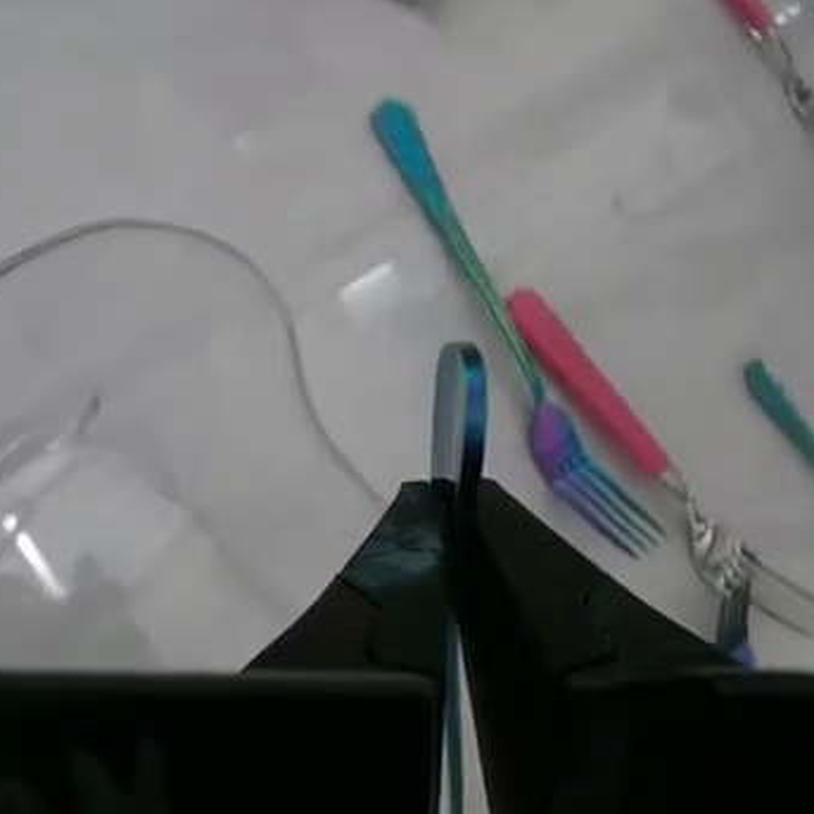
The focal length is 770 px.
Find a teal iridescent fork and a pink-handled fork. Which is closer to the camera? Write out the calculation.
Teal iridescent fork: pixel (587, 490), depth ≈ 30.3 cm
Pink-handled fork: pixel (725, 561), depth ≈ 33.4 cm
Depths: 30.3 < 33.4
Closer to the camera: teal iridescent fork
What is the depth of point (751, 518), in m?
0.350
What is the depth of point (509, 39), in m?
0.359
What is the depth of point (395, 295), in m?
0.292
